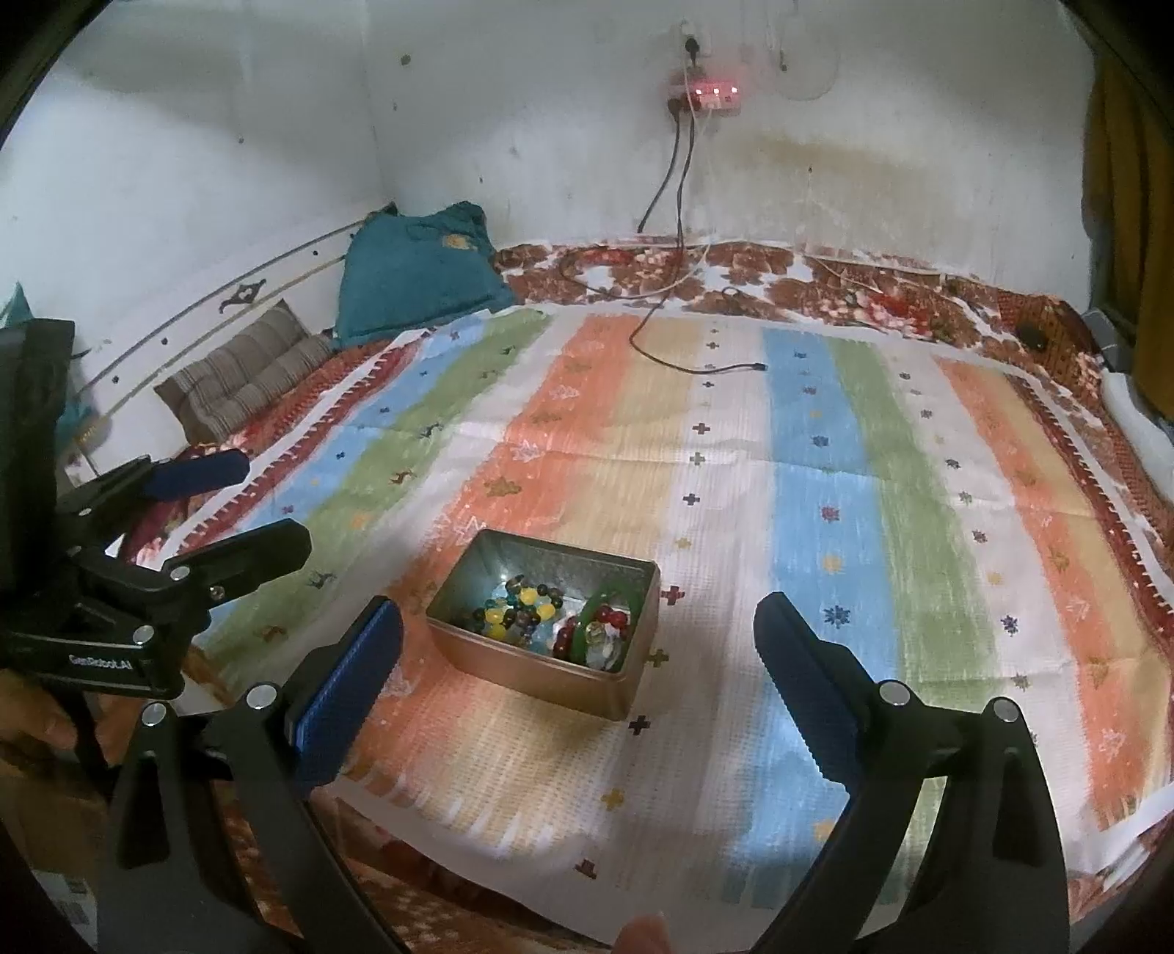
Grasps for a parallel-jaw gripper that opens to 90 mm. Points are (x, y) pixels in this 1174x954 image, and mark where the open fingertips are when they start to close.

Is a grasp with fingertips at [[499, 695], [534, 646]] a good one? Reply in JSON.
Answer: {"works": true}

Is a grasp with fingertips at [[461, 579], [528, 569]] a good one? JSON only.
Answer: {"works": false, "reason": "finger_hits_object"}

